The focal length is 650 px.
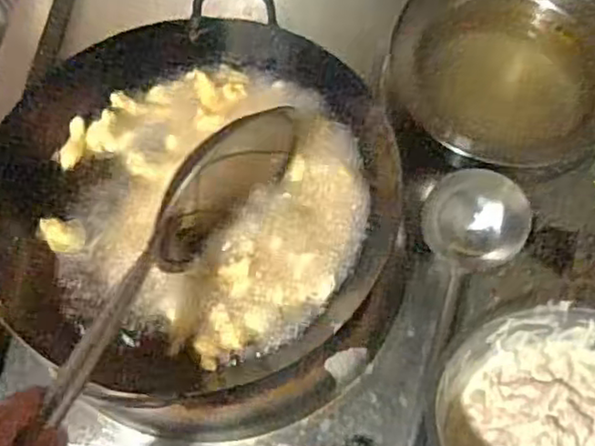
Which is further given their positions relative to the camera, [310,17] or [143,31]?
[310,17]

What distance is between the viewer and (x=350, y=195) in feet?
2.21

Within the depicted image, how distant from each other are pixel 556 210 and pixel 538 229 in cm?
3.3

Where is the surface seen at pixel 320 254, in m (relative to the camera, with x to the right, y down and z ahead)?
(0.022, 0.032, 0.640)

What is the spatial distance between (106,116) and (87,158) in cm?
5.5

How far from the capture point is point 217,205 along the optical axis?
65.9 cm

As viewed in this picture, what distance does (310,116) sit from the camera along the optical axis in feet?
2.36

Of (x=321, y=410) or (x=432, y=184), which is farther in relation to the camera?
(x=432, y=184)

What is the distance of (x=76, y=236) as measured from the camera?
66.2 centimetres

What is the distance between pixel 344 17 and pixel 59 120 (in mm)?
485

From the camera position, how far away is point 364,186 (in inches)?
26.64

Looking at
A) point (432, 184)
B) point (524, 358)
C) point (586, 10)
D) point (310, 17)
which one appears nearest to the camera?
point (524, 358)

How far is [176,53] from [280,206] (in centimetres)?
22.6

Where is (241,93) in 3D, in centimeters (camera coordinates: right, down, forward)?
(-6.4, -14.2, 73.3)

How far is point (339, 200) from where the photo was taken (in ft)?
2.20

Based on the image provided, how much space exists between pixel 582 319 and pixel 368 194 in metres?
0.26

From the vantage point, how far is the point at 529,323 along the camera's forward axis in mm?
684

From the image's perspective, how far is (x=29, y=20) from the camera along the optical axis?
921mm

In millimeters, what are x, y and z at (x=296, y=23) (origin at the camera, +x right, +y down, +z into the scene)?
(-3, -309, 1041)

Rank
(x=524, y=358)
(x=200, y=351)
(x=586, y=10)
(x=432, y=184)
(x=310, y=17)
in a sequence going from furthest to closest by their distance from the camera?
(x=310, y=17), (x=586, y=10), (x=432, y=184), (x=524, y=358), (x=200, y=351)

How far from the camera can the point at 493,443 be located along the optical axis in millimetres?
656

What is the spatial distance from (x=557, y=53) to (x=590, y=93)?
0.07 m

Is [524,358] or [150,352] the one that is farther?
[524,358]
